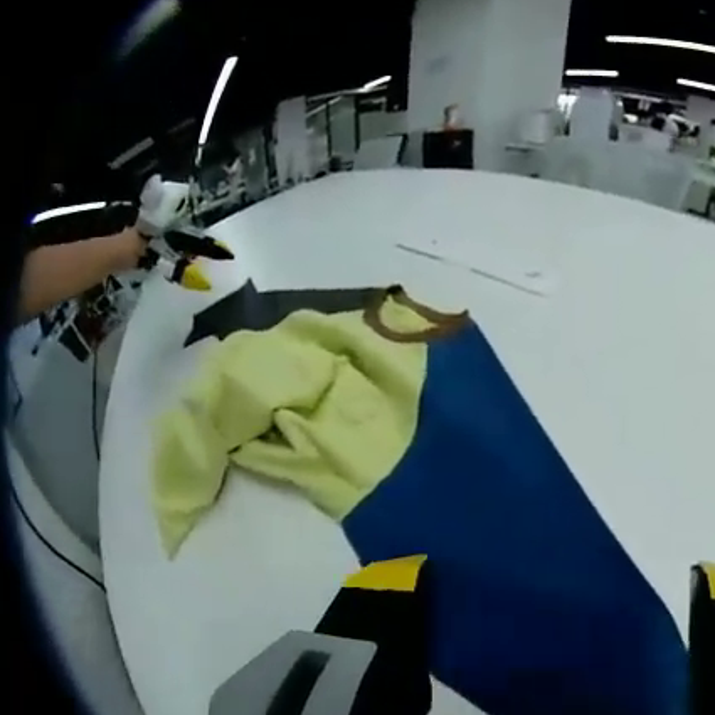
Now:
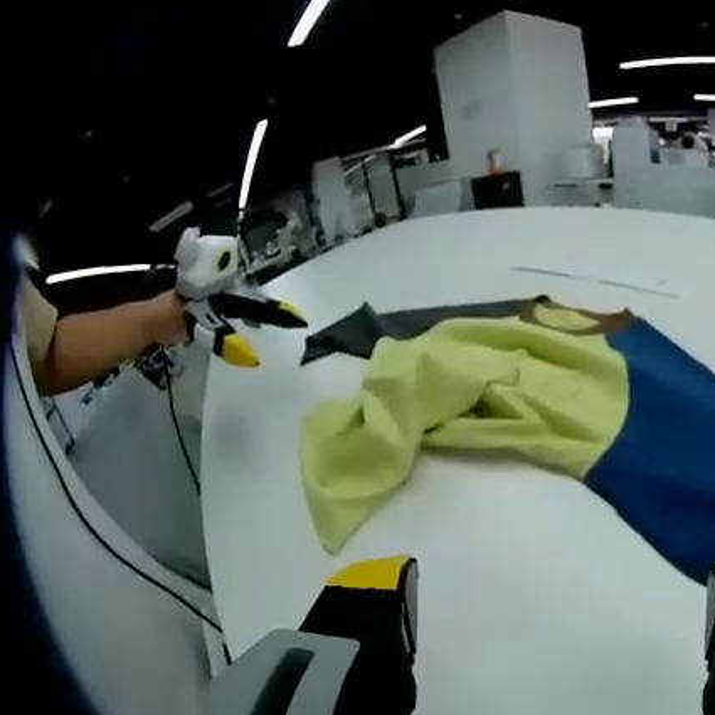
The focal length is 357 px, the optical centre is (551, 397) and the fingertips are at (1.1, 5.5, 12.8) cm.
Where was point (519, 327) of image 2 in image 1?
[347, 328]
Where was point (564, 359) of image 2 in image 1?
[374, 374]
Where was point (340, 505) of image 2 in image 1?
[166, 517]
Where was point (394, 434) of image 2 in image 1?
[199, 455]
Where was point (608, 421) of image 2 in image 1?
[378, 463]
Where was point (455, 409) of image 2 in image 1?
[252, 431]
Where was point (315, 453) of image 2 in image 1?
[155, 458]
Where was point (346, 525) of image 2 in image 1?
[174, 537]
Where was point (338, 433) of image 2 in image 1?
[171, 441]
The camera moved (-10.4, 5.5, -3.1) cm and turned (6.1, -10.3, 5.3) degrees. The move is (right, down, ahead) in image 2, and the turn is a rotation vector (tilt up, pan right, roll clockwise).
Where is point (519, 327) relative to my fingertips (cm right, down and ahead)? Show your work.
Same point in image 1: (347, 328)
Lens distortion: too large to triangulate
Depth ≈ 35.1 cm
Right of the camera ≈ -3.3 cm
Down from the camera ≈ -7.1 cm
From the fingertips = (right, down, depth) - fingertips = (-3.3, -7.1, 35.1) - (1.1, 5.5, 12.8) = (-4.4, -12.6, 22.3) cm
Between the fingers? no
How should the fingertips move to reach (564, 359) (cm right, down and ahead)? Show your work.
Same point in image 1: (374, 374)
Lens distortion: too large to triangulate
Depth ≈ 31.4 cm
Right of the camera = (x - centre x) × depth / focal length = (564 - 551) × 31.4 / 357 = 1.1 cm
Down from the camera = (y - centre y) × depth / focal length = (359 - 397) × 31.4 / 357 = -3.3 cm
From the fingertips = (right, down, depth) - fingertips = (1.1, -3.3, 31.4) - (1.1, 5.5, 12.8) = (0.0, -8.8, 18.6) cm
Between the fingers? no
